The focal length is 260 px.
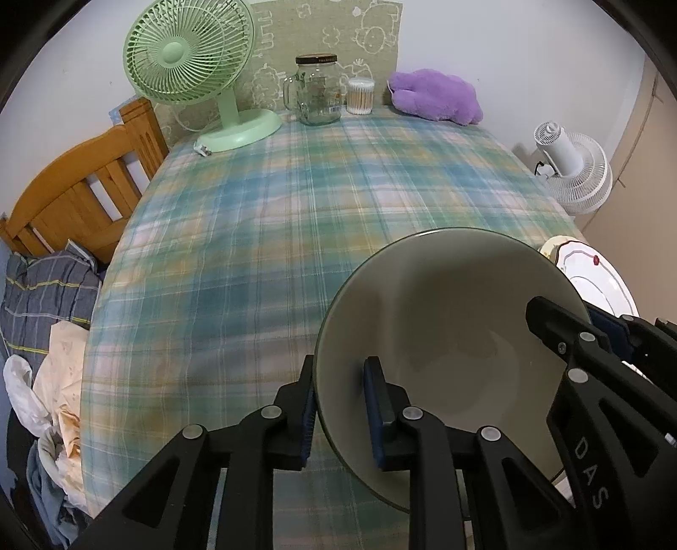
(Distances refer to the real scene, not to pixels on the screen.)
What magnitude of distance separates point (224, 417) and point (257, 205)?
0.230 meters

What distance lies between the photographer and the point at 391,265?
12.4 centimetres

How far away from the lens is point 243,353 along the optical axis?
0.631 feet

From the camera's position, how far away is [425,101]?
40.9 centimetres

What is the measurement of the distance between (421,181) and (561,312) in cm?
27.7

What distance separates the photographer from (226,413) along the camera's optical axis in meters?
0.167

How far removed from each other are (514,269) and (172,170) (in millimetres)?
495

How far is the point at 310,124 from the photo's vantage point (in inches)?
15.76

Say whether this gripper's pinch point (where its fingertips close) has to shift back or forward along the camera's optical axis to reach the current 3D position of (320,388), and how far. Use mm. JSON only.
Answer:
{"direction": "back", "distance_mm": 38}

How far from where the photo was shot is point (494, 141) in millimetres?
422

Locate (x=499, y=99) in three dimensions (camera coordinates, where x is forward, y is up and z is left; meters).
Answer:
(0.461, 0.541, -0.438)

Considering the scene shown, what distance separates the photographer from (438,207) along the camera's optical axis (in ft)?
0.934

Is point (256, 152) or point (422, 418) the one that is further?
point (256, 152)

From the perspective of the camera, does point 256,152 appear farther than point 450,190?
Yes

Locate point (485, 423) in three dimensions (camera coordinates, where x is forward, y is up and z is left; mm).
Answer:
(123, -75, -85)

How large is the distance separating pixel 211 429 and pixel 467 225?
1.065ft

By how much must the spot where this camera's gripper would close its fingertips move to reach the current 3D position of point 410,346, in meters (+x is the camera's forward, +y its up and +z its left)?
(0.014, 0.005, -0.040)

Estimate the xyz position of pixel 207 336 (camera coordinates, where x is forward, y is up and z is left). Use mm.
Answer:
(199, -35, 113)

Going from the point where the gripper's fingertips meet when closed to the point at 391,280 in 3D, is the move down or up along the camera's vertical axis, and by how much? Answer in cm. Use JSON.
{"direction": "up", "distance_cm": 4.2}

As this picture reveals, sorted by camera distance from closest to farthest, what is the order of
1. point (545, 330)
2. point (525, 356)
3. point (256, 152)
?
1. point (545, 330)
2. point (525, 356)
3. point (256, 152)

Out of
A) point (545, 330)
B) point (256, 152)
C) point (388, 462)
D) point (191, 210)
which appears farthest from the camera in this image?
point (256, 152)

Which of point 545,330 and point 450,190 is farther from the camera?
point 450,190

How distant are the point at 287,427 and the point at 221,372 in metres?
0.137

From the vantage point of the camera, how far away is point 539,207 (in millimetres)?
306

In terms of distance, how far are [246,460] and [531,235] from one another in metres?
0.371

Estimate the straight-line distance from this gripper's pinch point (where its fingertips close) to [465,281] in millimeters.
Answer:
81

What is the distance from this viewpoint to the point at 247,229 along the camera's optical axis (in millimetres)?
261
